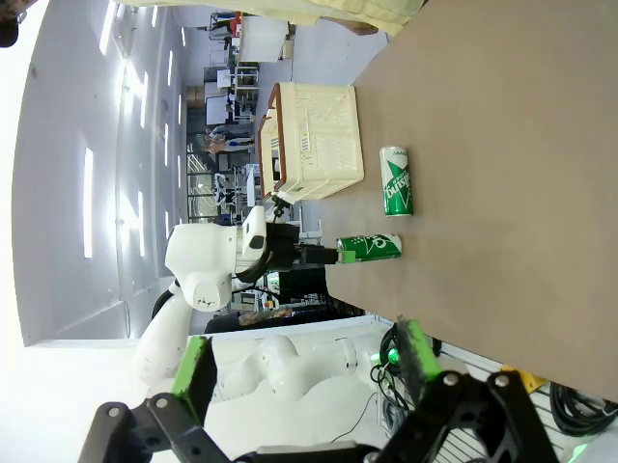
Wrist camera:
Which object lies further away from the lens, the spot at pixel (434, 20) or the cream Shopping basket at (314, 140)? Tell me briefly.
It would be the cream Shopping basket at (314, 140).
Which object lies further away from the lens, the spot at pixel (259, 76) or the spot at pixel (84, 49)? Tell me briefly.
It would be the spot at pixel (259, 76).
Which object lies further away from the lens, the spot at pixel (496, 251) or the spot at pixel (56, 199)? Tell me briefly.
It would be the spot at pixel (56, 199).
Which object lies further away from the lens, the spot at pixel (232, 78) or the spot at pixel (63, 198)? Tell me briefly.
It would be the spot at pixel (232, 78).
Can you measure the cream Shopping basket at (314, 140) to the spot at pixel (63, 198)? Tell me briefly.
Around 2.68 metres.
